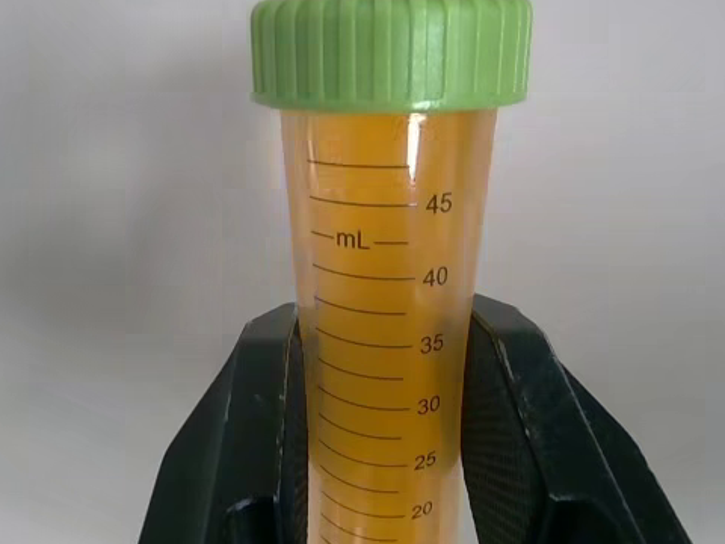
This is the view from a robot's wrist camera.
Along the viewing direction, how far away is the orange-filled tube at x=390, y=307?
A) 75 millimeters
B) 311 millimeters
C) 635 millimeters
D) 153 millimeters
A)
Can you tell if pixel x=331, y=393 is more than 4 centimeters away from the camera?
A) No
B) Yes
B)
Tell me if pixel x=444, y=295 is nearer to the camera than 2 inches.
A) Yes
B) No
B)
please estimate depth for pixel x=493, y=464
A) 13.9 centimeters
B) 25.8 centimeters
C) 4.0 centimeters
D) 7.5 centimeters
D)
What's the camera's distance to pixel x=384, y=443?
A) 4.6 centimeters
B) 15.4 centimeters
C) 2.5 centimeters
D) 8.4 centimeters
D)
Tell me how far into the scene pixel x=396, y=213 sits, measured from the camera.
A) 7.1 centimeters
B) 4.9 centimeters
A)
